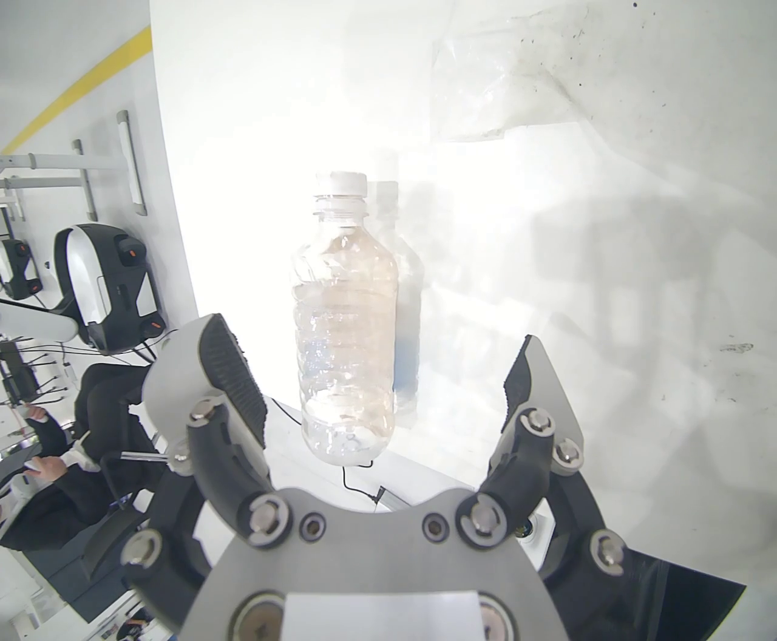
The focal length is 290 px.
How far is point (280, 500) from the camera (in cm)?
6.1
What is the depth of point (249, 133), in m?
0.216
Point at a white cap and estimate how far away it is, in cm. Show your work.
Location: (346, 184)
Opposite edges: (318, 183), (366, 184)
Size in the image = sqrt((366 - 318)**2 + (184 - 183)**2) = 48 px
Physical size ~ 2.5 cm
Depth = focal length * physical size / size in the image = 290 * 2.5 / 48 = 15.1 cm
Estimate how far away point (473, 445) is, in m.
0.206
